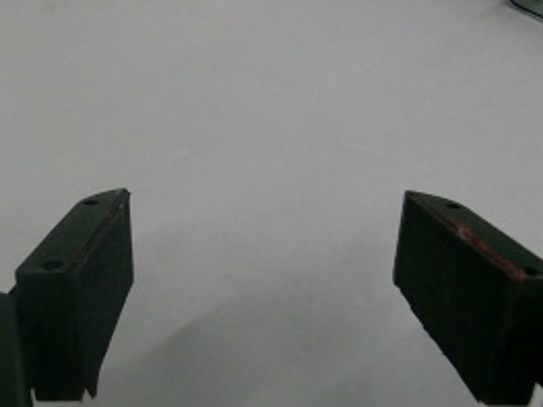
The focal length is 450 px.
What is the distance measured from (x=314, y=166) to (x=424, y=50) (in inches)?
3.69

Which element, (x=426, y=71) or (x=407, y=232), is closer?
(x=407, y=232)

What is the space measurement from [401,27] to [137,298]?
182 millimetres

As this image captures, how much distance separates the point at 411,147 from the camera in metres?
0.171

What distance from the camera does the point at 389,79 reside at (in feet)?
0.645

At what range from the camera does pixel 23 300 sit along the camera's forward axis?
6.4 cm

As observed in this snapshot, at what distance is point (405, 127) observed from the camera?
17.8cm

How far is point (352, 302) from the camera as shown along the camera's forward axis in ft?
0.423

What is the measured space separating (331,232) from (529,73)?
0.423ft

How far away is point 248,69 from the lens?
0.644 ft

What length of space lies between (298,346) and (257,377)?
0.014 m

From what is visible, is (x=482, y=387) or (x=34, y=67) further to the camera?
(x=34, y=67)

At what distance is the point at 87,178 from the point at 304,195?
0.075 m

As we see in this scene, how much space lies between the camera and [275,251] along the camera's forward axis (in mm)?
138

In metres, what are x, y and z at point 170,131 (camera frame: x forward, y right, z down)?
(0.168, -0.039, -0.028)

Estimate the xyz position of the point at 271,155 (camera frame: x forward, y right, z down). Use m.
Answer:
(0.163, 0.000, -0.017)

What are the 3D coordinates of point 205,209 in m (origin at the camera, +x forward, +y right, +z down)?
(0.146, -0.022, 0.002)

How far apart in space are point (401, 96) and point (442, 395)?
0.119 m

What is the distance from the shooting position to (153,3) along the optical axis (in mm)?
229

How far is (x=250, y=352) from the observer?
11.7cm

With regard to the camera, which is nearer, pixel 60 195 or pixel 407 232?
pixel 407 232

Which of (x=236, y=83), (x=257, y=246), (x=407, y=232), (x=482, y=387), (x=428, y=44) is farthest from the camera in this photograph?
(x=428, y=44)

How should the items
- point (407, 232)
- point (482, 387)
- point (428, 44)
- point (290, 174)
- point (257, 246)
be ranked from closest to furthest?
point (482, 387), point (407, 232), point (257, 246), point (290, 174), point (428, 44)
